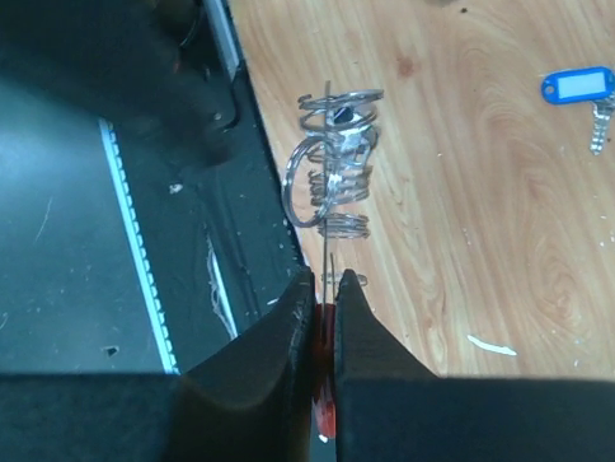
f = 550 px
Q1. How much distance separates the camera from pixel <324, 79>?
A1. Around 40.9 centimetres.

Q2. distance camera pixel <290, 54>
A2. It's 41.7 centimetres away.

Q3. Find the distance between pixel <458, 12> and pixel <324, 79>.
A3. 10.9 centimetres or so.

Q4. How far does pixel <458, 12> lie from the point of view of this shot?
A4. Around 38.2 centimetres.

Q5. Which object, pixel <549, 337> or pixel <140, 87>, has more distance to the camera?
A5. Pixel <549, 337> is farther.

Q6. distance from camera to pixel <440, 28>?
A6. 38.6 centimetres.

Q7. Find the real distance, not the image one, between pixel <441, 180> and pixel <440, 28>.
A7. Close to 11.1 centimetres.

